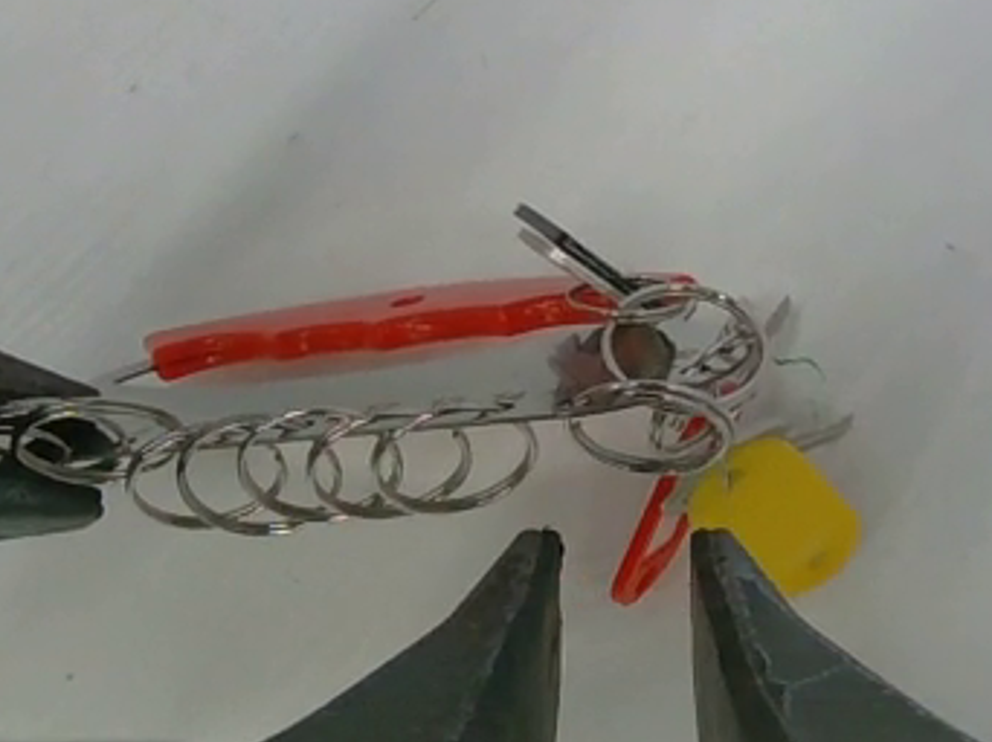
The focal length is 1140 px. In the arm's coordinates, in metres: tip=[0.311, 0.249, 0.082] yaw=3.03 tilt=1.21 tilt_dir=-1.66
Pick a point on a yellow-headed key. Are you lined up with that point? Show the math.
Yellow-headed key: at (775, 511)
Spot straight below the gripper: (651, 627)
Gap right in the picture ≈ 0.022 m
Gap up in the picture ≈ 0.016 m
Picture right, in the arm's axes = (cos(yaw), sin(yaw)) = (cos(3.03), sin(3.03)) = (-0.994, 0.111)
Picture up, in the arm's axes = (-sin(yaw), cos(yaw)) = (-0.111, -0.994)
Move = gap right × picture right + gap up × picture up = 0.022 × (-0.994, 0.111) + 0.016 × (-0.111, -0.994) = (-0.024, -0.013) m
New position = tip + move = (0.311, 0.249) + (-0.024, -0.013) = (0.287, 0.236) m
Length of the move = √((-0.024)² + (-0.013)²) = 0.027 m
Lined up (within 0.02 m)? 0.027 ≥ 0.02, so no
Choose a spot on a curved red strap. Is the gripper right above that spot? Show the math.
Curved red strap: at (366, 326)
Spot straight below the gripper: (651, 627)
Gap right in the picture ≈ -0.053 m
Gap up in the picture ≈ 0.054 m
Picture right, in the arm's axes = (cos(yaw), sin(yaw)) = (cos(3.03), sin(3.03)) = (-0.994, 0.111)
Picture up, in the arm's axes = (-sin(yaw), cos(yaw)) = (-0.111, -0.994)
Move = gap right × picture right + gap up × picture up = -0.053 × (-0.994, 0.111) + 0.054 × (-0.111, -0.994) = (0.047, -0.060) m
New position = tip + move = (0.311, 0.249) + (0.047, -0.060) = (0.358, 0.189) m
Length of the move = √(0.047² + (-0.060)²) = 0.076 m
Lined up (within 0.02 m)? 0.076 ≥ 0.02, so no
